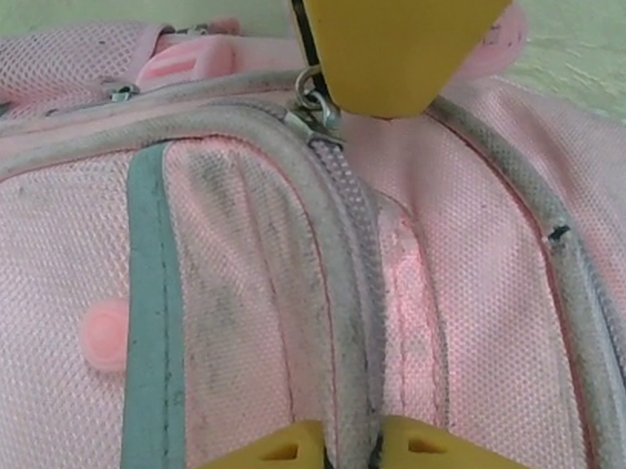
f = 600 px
Between saying the bag seen at (108, 204) is on the photo's right and saying it is on the photo's left, which is the mistake, the first or the second?
Answer:
the first
To tow the grey strip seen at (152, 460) further from the centre of the photo, which side of it should the rope be tied to, right or left?
Answer:
left
